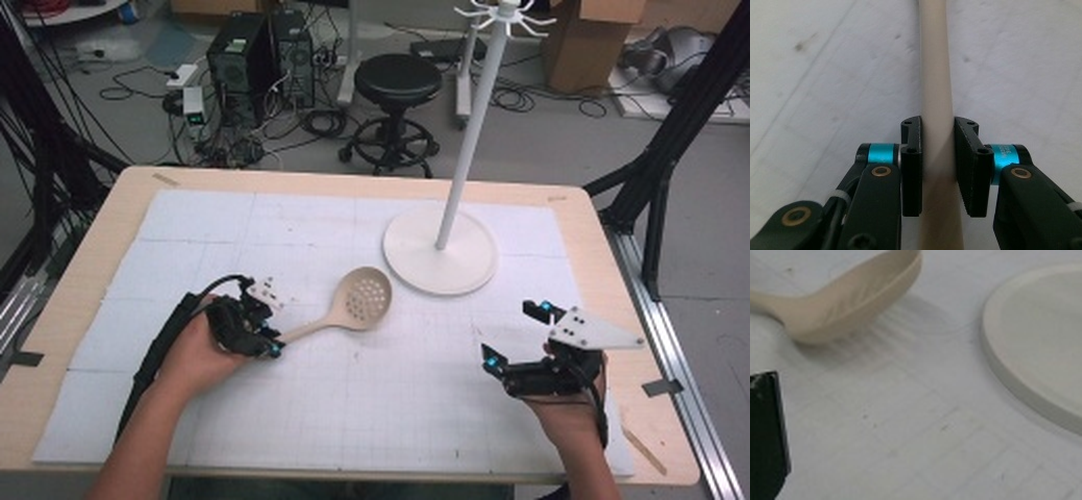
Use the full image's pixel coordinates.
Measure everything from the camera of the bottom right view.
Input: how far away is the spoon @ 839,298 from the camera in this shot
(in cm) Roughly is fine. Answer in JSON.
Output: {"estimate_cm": 33}
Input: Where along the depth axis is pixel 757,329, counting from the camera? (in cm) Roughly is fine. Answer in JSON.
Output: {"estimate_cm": 32}
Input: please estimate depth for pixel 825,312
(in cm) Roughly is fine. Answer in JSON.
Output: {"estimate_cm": 32}
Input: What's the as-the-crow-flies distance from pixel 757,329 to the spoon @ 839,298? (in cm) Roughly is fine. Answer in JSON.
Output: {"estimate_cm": 6}
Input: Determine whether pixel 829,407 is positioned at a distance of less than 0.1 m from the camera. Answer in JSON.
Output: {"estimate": false}
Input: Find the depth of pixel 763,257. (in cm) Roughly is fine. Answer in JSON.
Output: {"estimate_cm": 41}
